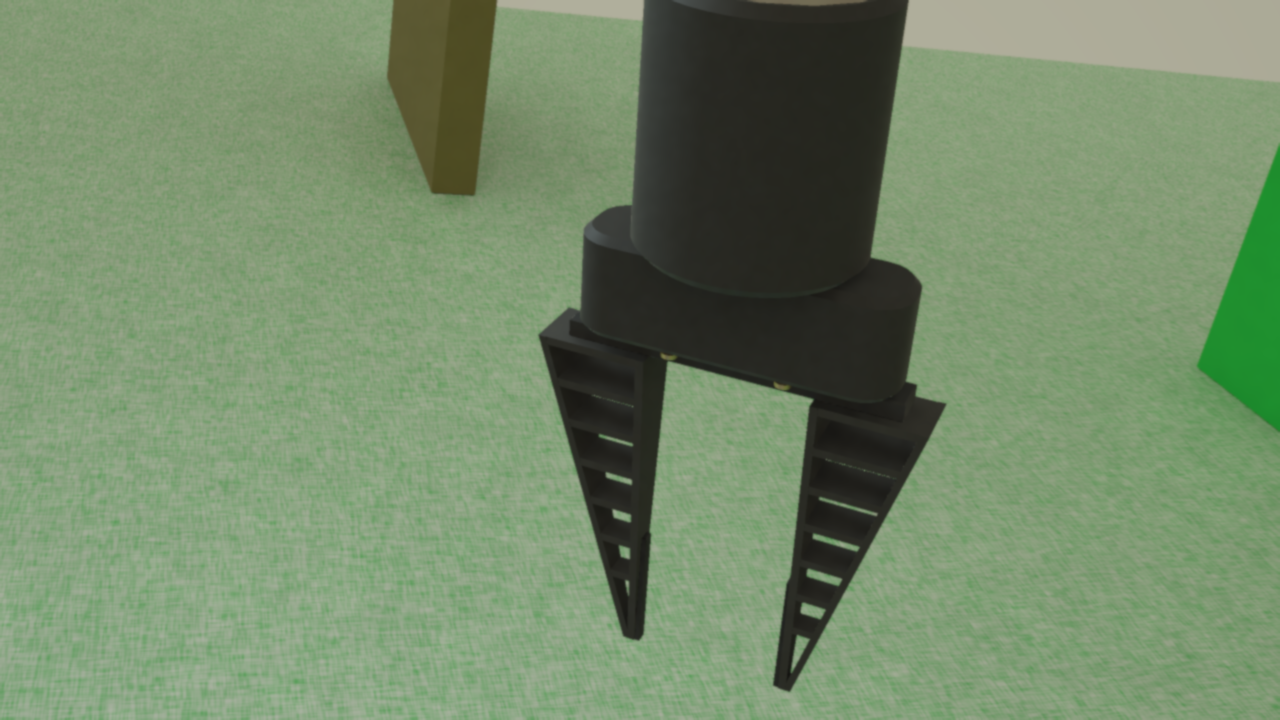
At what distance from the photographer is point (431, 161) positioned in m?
3.037

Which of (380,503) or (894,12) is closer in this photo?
(894,12)

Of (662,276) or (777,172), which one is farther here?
(662,276)

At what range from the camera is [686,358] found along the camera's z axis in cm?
39.8

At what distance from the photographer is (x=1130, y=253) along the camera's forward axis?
342.9cm

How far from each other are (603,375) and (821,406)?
0.071m

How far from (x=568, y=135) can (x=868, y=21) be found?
3.268m

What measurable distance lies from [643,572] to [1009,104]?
440.0 centimetres

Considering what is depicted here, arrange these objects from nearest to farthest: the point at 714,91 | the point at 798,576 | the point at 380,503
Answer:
the point at 714,91 → the point at 798,576 → the point at 380,503

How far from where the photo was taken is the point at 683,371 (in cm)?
246.2

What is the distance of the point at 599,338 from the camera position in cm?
41.5

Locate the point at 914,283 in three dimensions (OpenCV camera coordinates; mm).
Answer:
(73, -20, 376)

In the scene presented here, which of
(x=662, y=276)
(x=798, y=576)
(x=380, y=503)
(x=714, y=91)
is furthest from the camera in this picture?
(x=380, y=503)

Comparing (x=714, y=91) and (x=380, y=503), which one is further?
(x=380, y=503)

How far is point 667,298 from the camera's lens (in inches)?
15.35

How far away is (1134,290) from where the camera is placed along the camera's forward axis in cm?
319.8

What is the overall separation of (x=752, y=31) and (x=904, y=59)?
4795 millimetres

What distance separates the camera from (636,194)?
0.374m

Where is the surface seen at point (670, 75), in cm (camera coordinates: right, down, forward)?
(0.7, -6.9, 34.4)

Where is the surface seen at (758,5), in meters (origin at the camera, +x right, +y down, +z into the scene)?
(0.027, -0.082, 0.327)

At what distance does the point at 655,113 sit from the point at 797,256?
0.050 metres

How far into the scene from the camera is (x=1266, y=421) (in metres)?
2.660

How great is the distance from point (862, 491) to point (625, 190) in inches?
113.51
